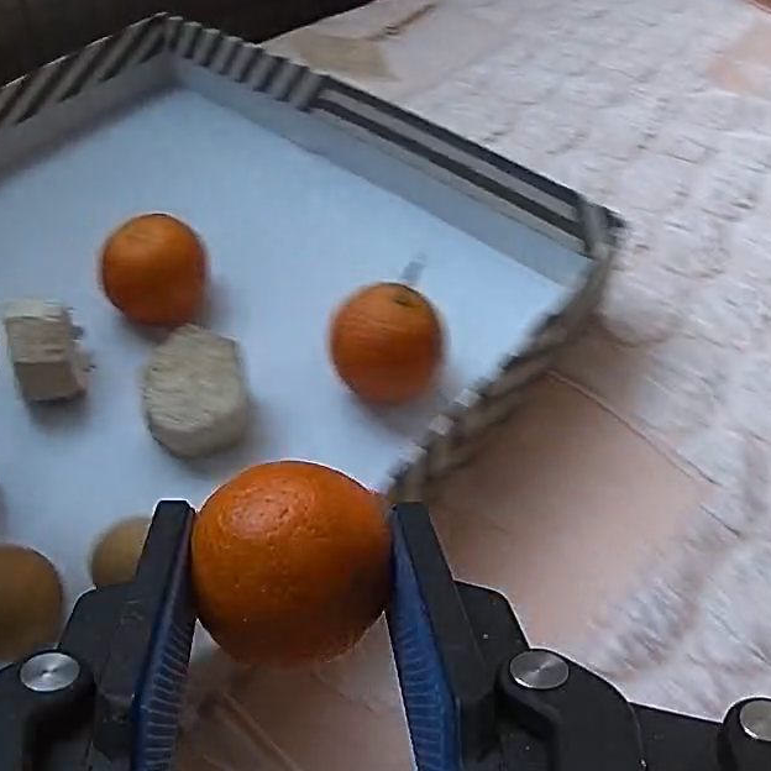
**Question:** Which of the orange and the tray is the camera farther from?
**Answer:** the tray

